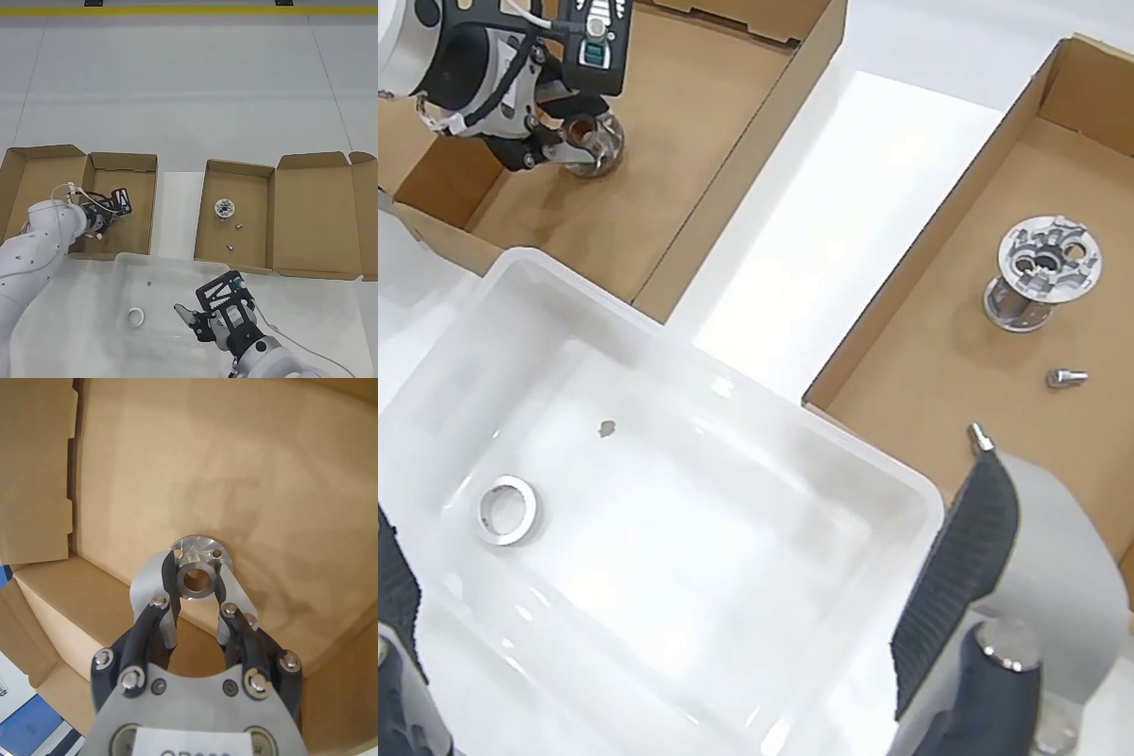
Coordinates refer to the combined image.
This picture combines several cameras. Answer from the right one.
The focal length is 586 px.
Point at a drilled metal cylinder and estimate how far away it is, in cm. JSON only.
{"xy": [1038, 268], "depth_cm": 34.2}
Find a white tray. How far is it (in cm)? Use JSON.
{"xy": [714, 366], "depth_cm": 33.2}
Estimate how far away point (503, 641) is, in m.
0.396
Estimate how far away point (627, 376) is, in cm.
42.9
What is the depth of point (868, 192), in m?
0.432
